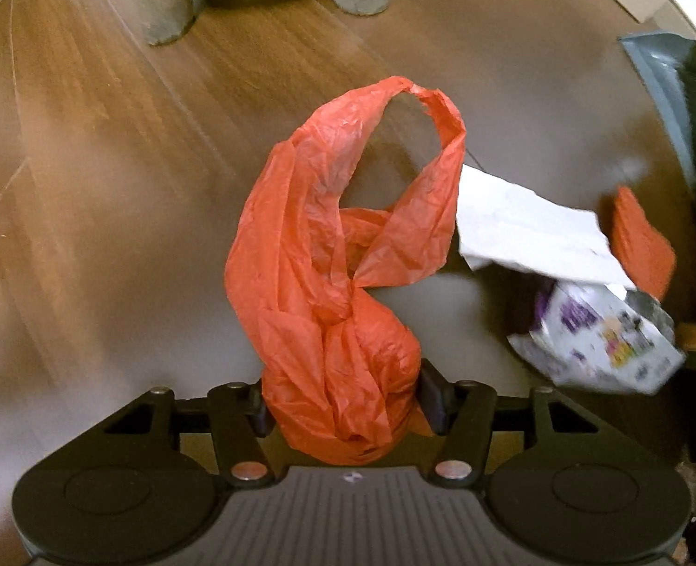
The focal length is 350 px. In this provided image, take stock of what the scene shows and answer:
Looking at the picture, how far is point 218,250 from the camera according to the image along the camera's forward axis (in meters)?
0.211

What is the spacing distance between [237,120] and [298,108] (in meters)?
0.044

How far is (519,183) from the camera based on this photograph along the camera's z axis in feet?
0.743

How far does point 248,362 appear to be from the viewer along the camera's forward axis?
0.208 metres

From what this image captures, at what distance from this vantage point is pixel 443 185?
0.458 feet

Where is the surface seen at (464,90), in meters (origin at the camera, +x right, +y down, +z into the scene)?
(0.089, -0.147, 0.228)

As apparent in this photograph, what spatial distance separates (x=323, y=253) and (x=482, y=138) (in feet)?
0.576

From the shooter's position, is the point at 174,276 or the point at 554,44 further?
the point at 554,44

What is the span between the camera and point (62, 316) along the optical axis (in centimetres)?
19.7

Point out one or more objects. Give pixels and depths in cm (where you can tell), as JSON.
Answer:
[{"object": "wooden floor", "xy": [100, 160], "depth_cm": 20.5}, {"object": "orange plastic bag", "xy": [341, 272]}, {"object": "white paper sheet", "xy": [532, 226]}, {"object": "crumpled white-and-purple wrapper", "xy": [601, 342]}]

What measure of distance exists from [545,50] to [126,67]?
0.376 m

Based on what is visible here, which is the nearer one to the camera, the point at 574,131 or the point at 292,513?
the point at 292,513

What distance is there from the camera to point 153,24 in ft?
0.618

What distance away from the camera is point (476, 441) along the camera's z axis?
0.222 ft

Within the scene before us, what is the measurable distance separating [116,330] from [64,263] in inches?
2.87

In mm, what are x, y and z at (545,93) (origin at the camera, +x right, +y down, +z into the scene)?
(169, -164, 233)

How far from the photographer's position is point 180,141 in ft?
0.693

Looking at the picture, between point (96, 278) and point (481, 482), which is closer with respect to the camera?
point (481, 482)
